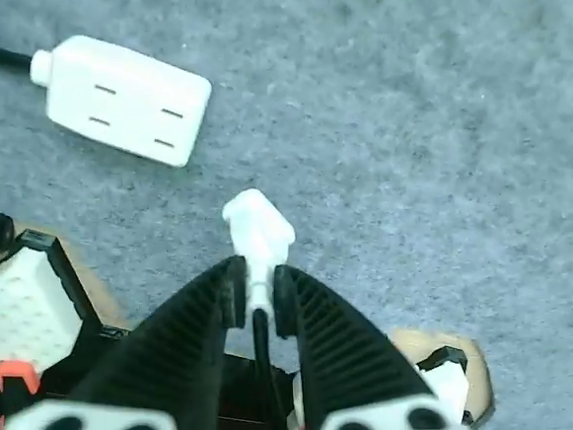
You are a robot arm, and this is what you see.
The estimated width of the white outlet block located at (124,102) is 3.2cm.
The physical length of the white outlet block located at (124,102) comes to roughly 5.5cm.
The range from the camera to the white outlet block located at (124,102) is 14.2cm.
